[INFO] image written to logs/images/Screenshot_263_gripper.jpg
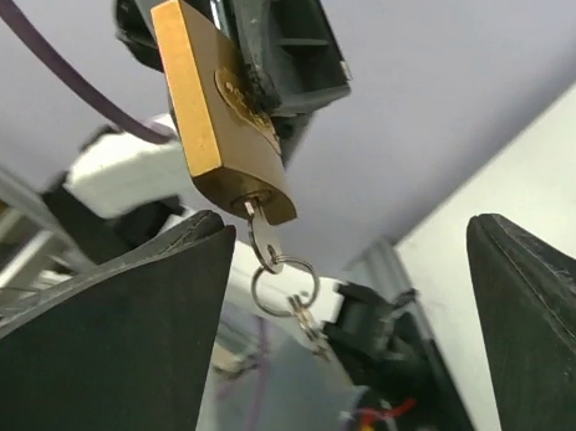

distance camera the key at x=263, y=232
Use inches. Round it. 6
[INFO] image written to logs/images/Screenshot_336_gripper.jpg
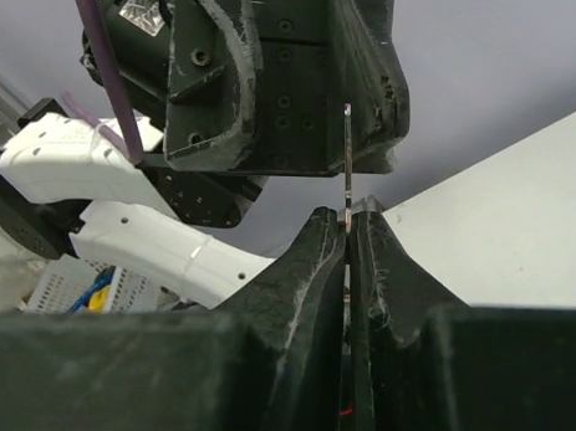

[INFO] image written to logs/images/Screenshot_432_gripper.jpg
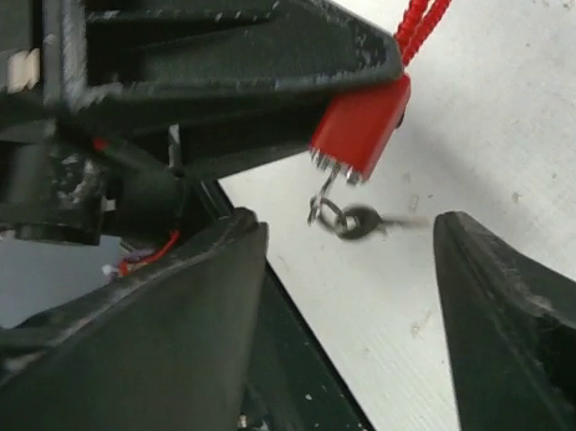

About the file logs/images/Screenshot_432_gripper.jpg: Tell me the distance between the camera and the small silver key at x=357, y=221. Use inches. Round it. 14
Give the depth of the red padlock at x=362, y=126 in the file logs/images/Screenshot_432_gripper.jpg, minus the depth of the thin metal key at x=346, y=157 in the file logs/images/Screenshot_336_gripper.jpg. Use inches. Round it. -1
